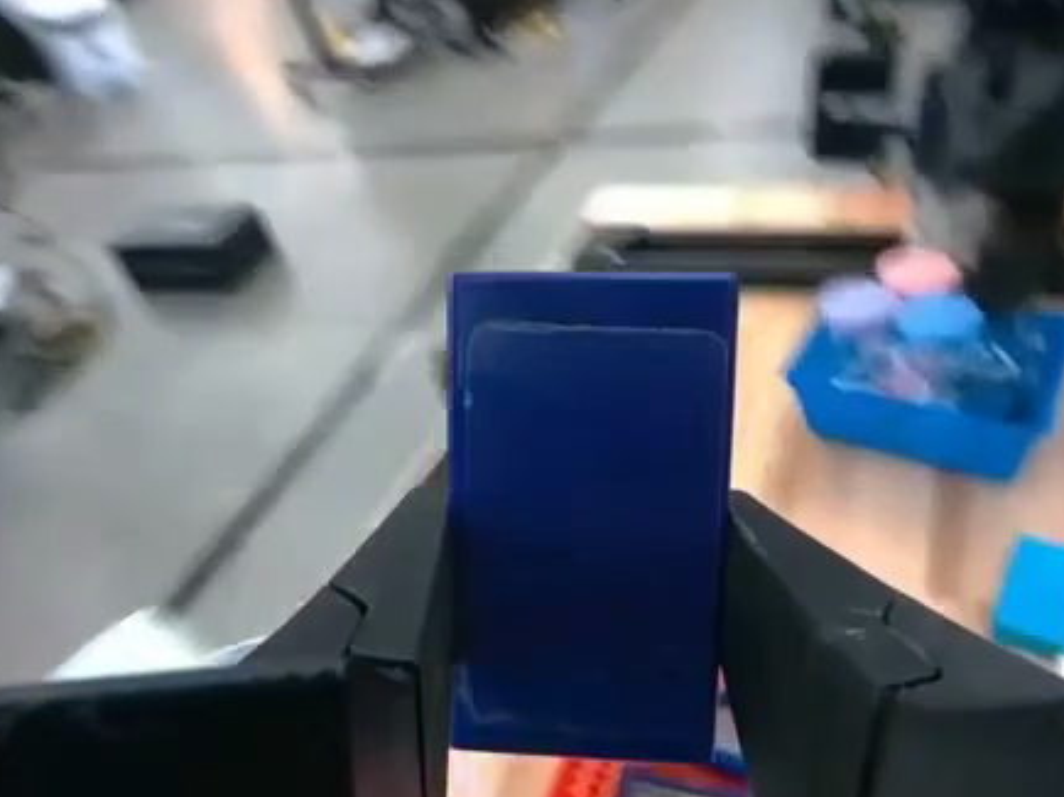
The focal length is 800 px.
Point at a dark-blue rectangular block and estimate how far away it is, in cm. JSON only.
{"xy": [589, 354], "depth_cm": 9.3}
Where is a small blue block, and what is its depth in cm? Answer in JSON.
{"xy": [1040, 587], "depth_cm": 40.3}
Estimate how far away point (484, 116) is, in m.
3.574
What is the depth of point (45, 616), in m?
1.808
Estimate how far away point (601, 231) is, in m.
0.772
